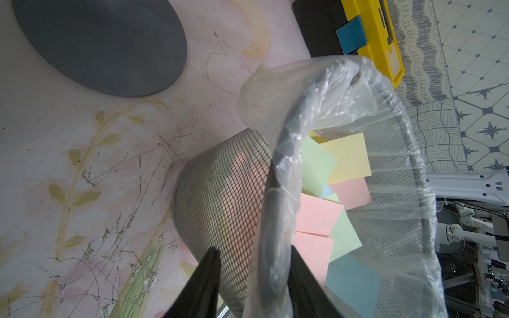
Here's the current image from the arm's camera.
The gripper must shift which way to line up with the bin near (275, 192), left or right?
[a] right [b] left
a
